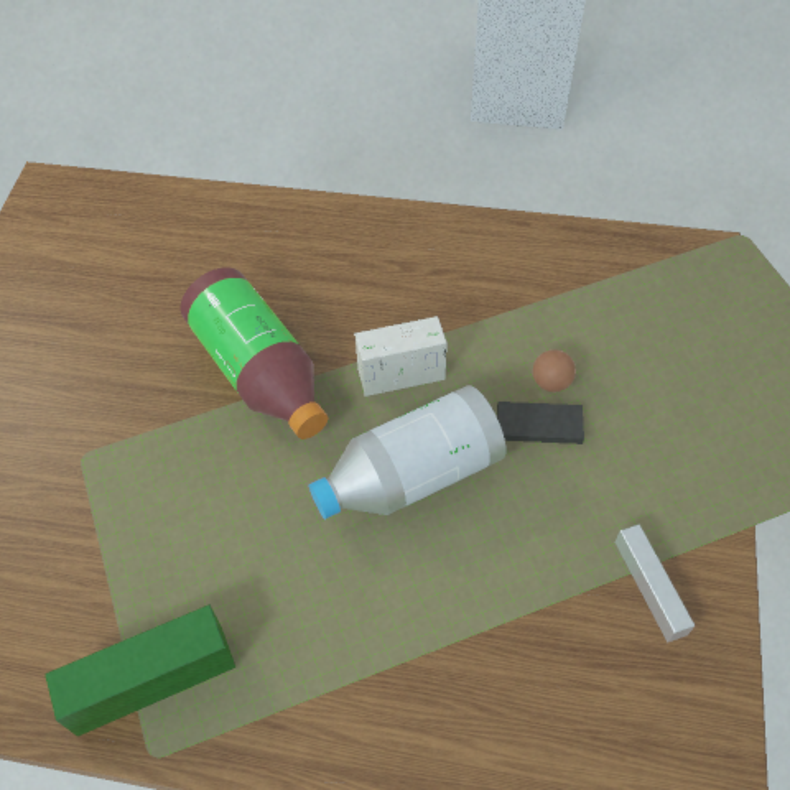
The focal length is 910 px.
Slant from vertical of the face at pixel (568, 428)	89°
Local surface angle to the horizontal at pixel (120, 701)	89°
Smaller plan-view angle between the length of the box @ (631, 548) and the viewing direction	18°
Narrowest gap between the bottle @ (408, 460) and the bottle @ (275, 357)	1.3 in
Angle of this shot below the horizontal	57°
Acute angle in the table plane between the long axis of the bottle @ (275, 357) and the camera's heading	34°
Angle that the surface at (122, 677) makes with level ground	0°
